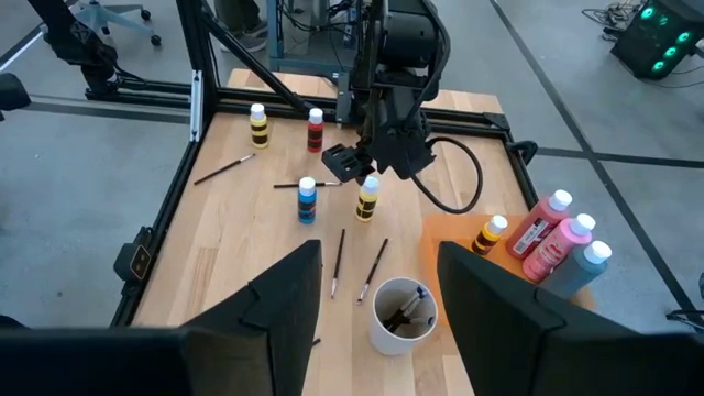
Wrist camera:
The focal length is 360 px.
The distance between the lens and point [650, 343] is four centimetres.
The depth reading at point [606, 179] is two hundred seventeen centimetres.
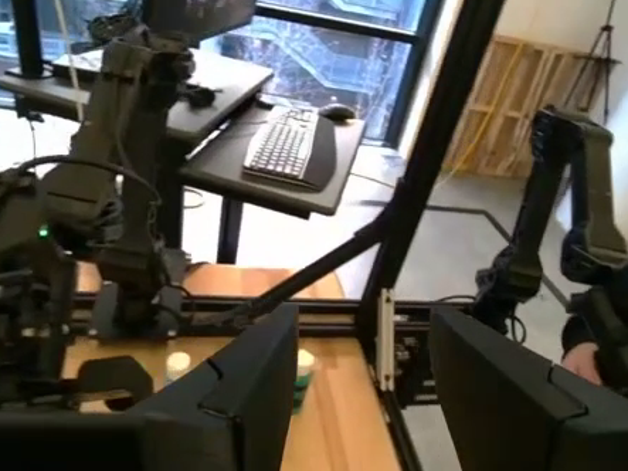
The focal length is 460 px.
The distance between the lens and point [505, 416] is seven centimetres.
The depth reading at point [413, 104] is three hundred fifty-six centimetres.
